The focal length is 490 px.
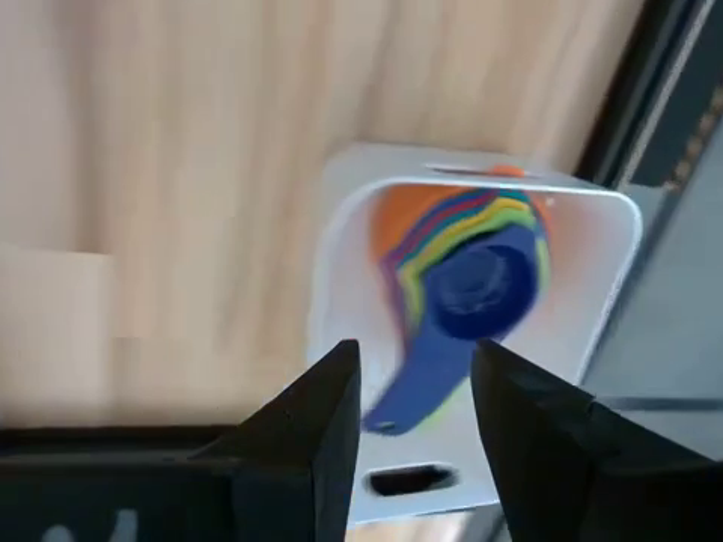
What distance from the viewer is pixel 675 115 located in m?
0.280

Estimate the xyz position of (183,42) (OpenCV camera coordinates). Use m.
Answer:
(-0.077, -0.099, 0.214)

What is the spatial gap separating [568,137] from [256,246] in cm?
19.2

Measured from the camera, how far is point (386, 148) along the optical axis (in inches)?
10.15

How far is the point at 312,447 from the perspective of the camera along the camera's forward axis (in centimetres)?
6.0

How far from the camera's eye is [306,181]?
0.258 metres

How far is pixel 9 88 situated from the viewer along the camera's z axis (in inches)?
8.14

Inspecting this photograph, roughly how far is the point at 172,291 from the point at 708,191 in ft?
1.139

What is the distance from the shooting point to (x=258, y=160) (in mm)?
247

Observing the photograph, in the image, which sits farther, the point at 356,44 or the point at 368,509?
the point at 368,509

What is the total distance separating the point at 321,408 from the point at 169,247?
21.1 centimetres

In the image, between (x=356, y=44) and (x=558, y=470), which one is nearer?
(x=558, y=470)

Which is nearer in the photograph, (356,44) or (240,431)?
(240,431)

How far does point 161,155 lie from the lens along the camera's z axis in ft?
0.770

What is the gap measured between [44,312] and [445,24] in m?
0.251

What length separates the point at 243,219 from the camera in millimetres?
260

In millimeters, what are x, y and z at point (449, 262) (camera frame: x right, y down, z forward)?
(39, -4, 216)

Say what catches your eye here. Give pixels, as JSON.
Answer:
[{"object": "basket", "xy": [348, 301]}]
